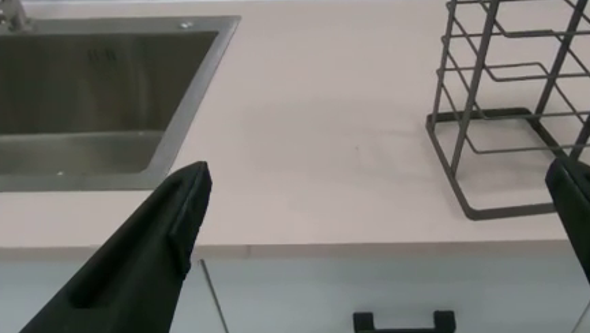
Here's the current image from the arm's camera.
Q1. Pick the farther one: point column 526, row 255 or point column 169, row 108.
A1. point column 169, row 108

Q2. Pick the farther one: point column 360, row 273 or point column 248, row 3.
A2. point column 248, row 3

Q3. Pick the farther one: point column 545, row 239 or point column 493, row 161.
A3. point column 493, row 161

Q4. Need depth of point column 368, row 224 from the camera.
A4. 38.9 centimetres

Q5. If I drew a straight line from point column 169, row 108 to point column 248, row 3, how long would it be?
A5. 23.3 centimetres

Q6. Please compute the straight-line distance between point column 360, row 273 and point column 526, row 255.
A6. 14.2 centimetres

